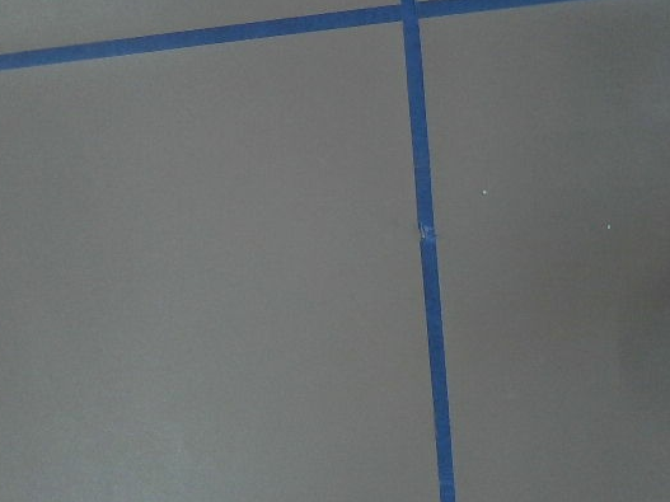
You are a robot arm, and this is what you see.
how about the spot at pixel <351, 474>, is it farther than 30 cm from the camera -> yep
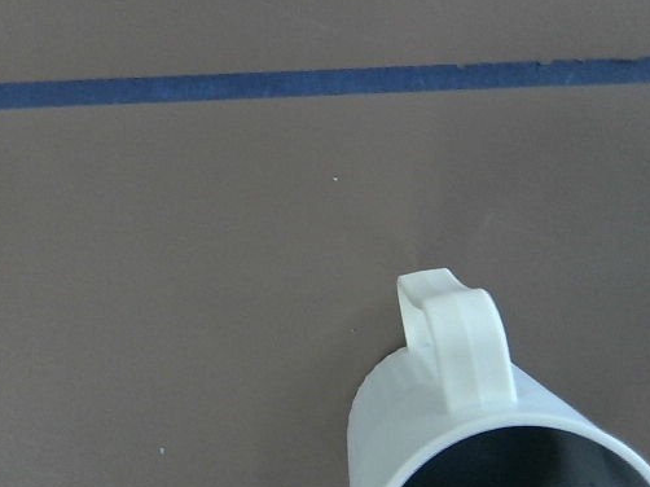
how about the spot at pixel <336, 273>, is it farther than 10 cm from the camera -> yep
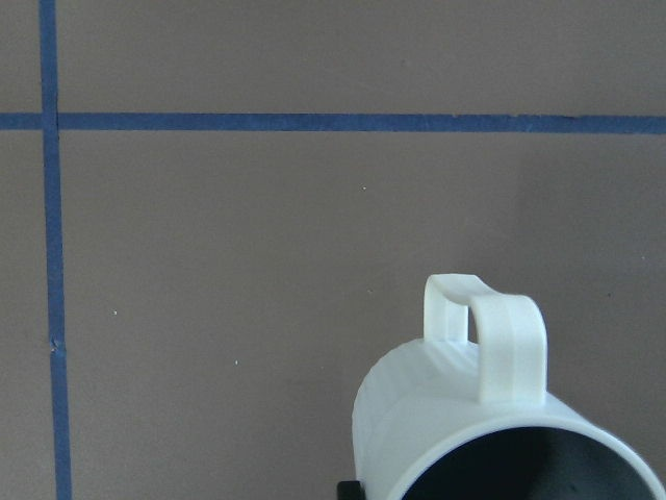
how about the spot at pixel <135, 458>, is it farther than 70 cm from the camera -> nope
